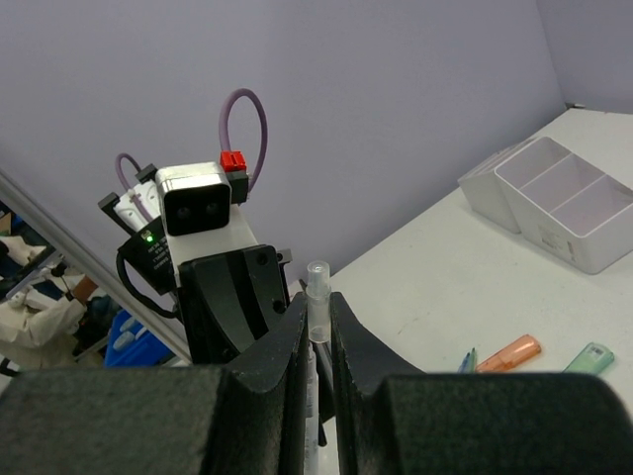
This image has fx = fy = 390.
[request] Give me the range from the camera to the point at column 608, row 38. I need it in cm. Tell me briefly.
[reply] The z-distance from the camera to the point at column 608, row 38 is 69.3 cm.
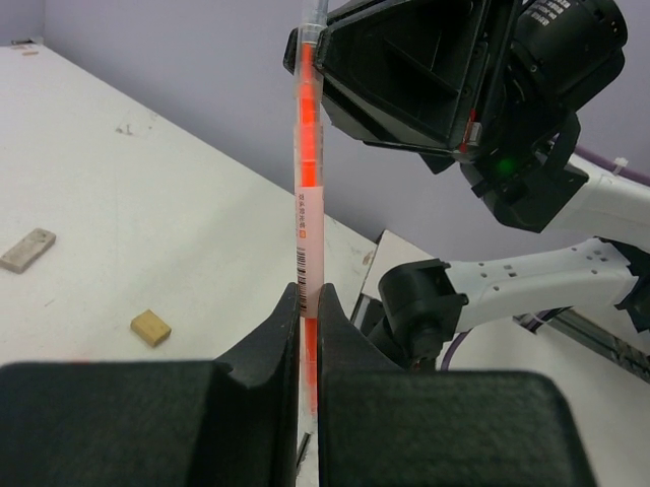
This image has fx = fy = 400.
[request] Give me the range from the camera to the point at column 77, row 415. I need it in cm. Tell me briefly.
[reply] The z-distance from the camera to the point at column 77, row 415 is 3.1 cm.
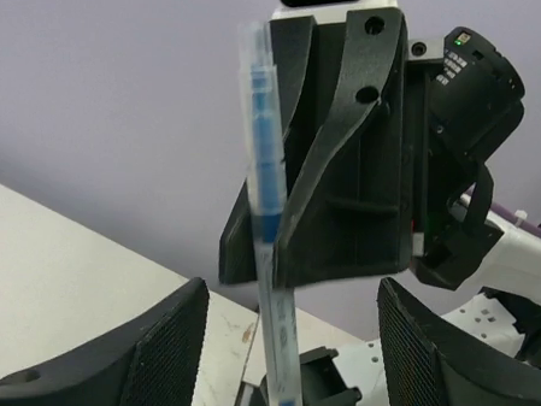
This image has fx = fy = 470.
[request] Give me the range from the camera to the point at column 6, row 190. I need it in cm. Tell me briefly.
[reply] The z-distance from the camera to the point at column 6, row 190 is 67.2 cm.
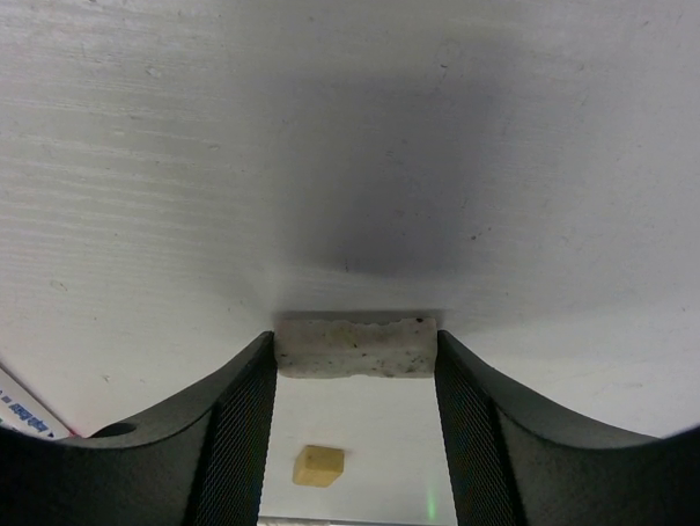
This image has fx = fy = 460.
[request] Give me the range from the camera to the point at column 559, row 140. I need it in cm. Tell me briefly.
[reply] The z-distance from the camera to the point at column 559, row 140 is 9.1 cm.
